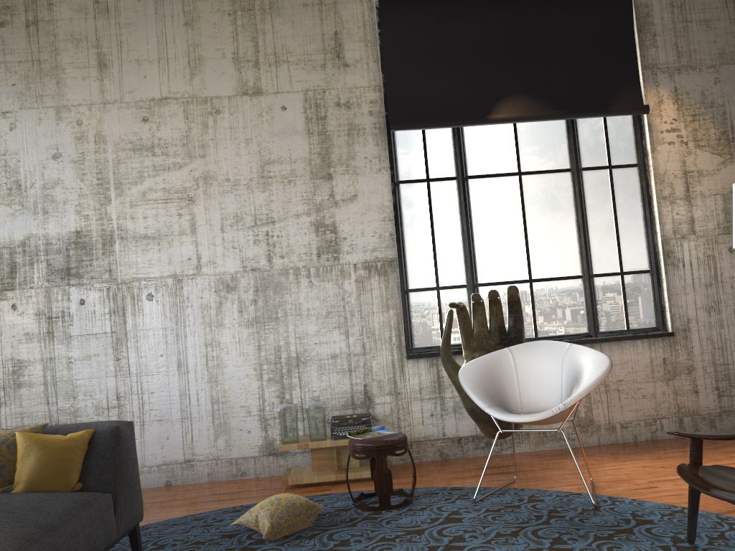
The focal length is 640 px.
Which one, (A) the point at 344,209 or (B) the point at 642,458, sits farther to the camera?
(A) the point at 344,209

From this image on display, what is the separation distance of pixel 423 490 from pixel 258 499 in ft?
4.13

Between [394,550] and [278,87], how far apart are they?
4274mm

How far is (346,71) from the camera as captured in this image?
5989 mm

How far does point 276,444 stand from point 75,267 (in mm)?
2424

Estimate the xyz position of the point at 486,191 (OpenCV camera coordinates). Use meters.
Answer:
(1.14, -1.00, 6.08)

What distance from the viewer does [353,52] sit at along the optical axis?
19.7 ft

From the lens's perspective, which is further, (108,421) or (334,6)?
(334,6)

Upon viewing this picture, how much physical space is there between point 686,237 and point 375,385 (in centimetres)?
327

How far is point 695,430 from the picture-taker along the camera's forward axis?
19.4ft

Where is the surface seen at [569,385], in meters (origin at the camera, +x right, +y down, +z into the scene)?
(1.42, 0.63, 4.48)

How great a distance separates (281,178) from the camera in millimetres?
5890

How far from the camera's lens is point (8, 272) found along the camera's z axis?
5715 millimetres

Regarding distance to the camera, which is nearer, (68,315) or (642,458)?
(642,458)

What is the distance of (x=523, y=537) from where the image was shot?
11.4ft

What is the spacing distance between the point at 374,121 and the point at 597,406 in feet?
11.0

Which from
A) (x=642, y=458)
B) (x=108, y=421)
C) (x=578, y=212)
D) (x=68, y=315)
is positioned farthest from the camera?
(x=578, y=212)

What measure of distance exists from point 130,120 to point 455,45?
311cm

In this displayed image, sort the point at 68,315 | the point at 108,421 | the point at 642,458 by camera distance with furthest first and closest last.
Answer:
the point at 68,315
the point at 642,458
the point at 108,421

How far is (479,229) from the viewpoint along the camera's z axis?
19.9 ft

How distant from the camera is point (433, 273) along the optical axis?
19.7ft

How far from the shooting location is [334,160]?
19.4 feet

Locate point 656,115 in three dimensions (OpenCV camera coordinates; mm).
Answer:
(2771, -1729, 6103)
